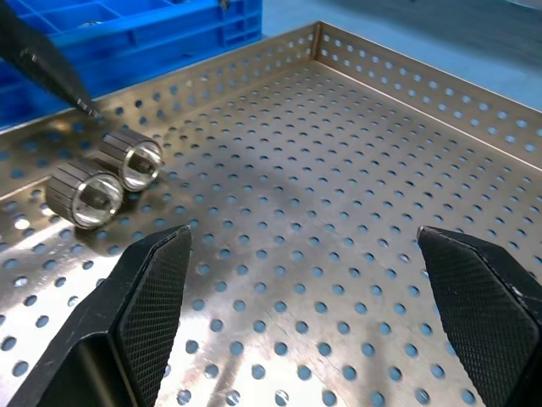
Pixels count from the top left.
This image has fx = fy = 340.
Along the camera's viewing axis, the spot at [155, 258] is seven centimetres out.
The distance from the camera to the spot at [196, 383] comes out to fifteen centimetres.
The range from the camera to the spot at [304, 335] is seventeen centimetres.
